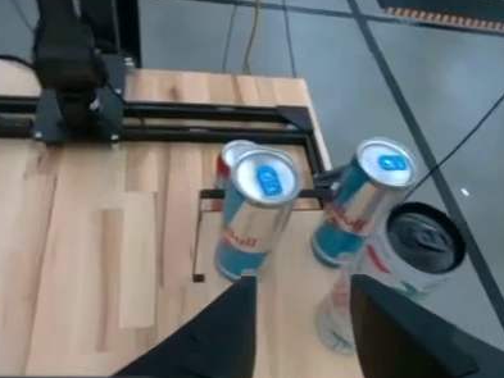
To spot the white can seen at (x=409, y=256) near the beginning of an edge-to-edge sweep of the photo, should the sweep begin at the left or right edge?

right

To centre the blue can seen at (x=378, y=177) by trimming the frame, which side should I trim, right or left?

left

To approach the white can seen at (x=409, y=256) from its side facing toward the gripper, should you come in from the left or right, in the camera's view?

left

